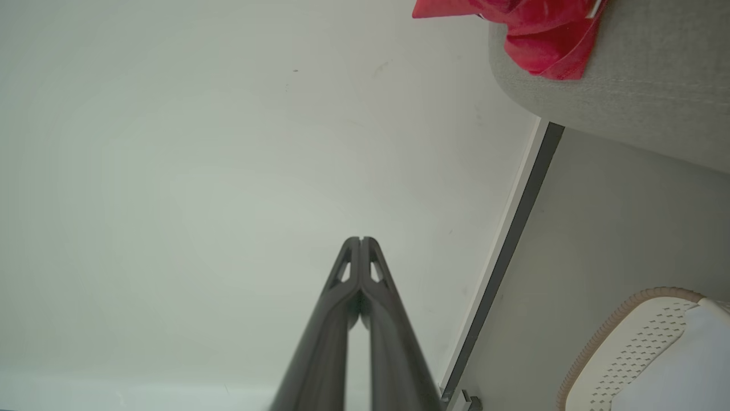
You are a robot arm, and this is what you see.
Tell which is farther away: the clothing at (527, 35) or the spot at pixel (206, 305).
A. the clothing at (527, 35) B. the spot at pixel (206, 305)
B. the spot at pixel (206, 305)
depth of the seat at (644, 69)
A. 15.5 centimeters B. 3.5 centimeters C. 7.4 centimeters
A. 15.5 centimeters
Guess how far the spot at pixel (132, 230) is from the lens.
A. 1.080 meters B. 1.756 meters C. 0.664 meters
C. 0.664 meters
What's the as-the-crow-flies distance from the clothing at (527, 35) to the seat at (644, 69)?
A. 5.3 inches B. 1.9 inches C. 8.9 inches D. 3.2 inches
D. 3.2 inches
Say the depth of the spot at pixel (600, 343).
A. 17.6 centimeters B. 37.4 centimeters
B. 37.4 centimeters
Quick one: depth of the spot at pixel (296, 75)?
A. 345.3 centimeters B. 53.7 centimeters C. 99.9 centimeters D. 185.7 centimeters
B. 53.7 centimeters
